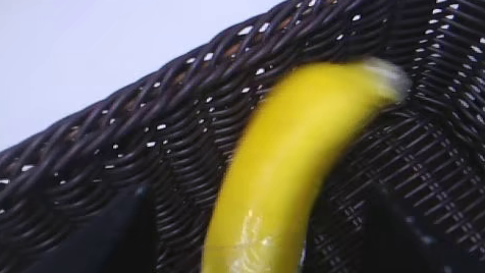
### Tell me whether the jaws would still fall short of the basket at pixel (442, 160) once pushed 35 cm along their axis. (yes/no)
no

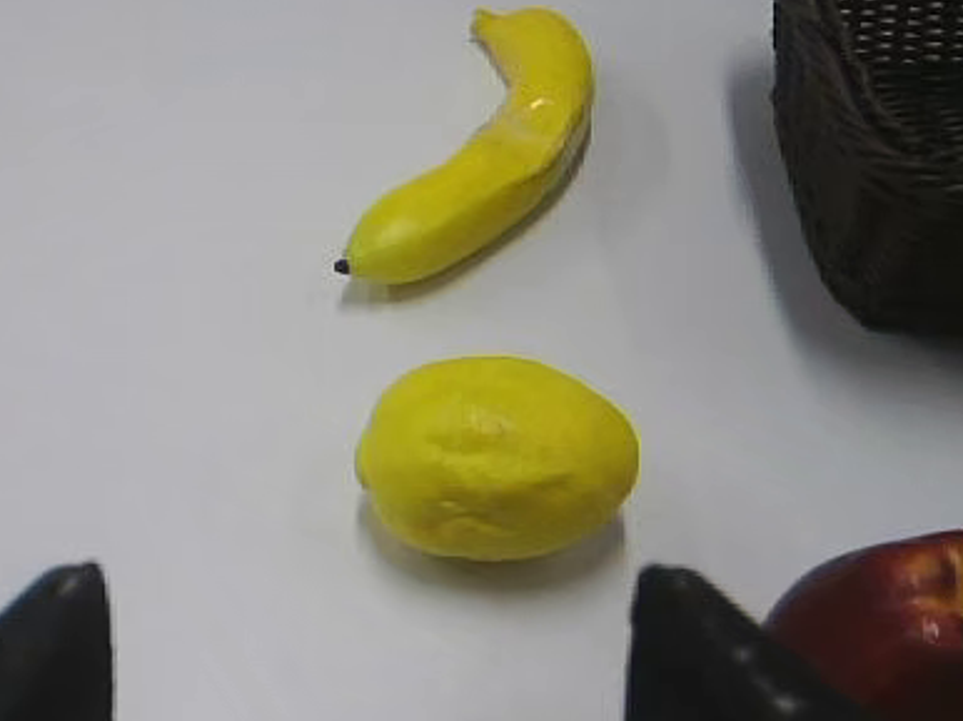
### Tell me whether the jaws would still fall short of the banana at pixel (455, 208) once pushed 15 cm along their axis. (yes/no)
yes

